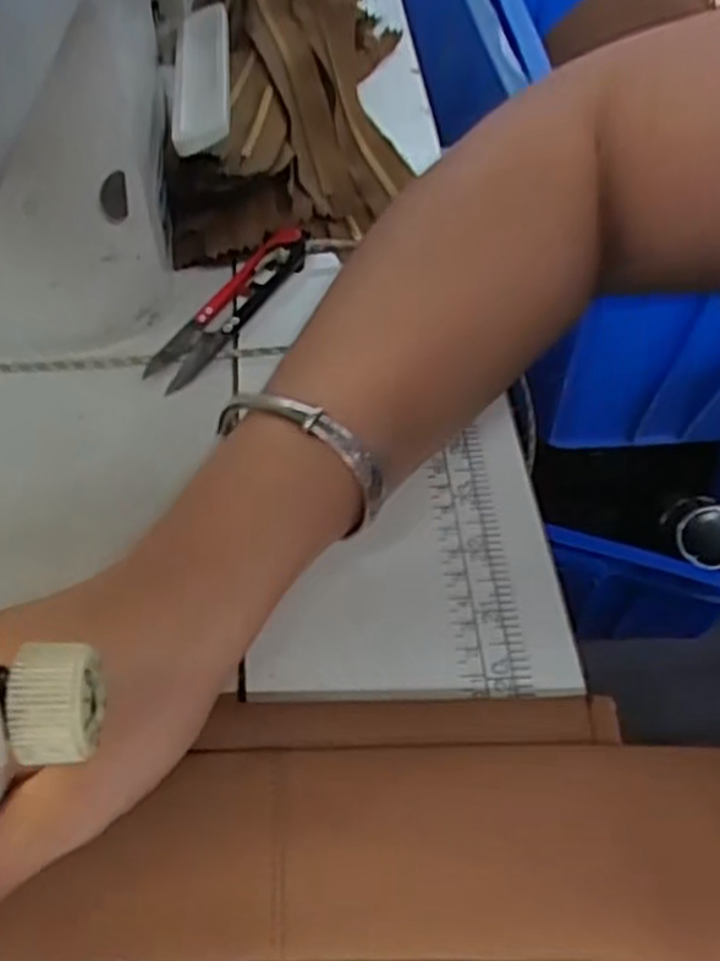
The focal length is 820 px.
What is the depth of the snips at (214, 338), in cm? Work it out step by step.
Endpoints: (296, 229), (147, 379)
Real size ≈ 9.4 cm
Apparent size = √((296 - 147)² + (379 - 229)²) = 211 px
Distance from the camera = focal length · real size / apparent size = 820 · 9.4 / 211 = 36.5 cm
